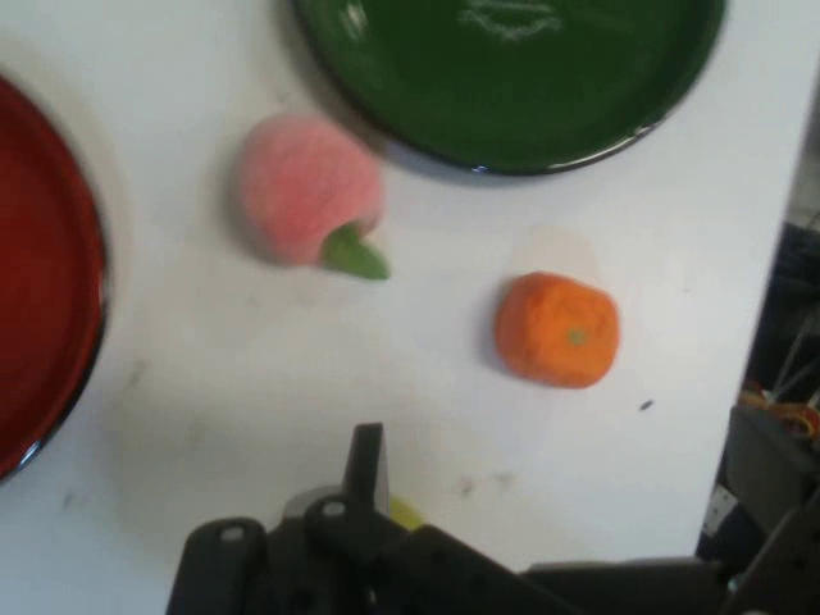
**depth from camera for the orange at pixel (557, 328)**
35.9 cm.

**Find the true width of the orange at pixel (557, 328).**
6.4 cm.

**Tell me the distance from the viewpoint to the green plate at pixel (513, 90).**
41.4 cm.

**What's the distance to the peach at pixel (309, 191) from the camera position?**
34.7 cm.

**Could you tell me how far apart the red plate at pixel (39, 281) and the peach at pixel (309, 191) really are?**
15.4 cm.

